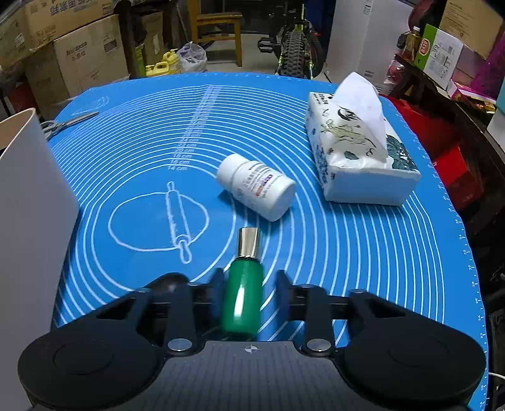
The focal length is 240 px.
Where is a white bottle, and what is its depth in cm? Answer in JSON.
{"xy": [260, 187], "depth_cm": 17.2}
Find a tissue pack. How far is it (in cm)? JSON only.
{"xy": [358, 170], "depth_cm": 17.4}
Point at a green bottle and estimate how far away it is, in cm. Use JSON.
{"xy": [242, 301], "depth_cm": 11.9}
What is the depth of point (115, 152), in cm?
24.7
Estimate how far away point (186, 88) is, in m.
0.339
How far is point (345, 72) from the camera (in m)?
1.135
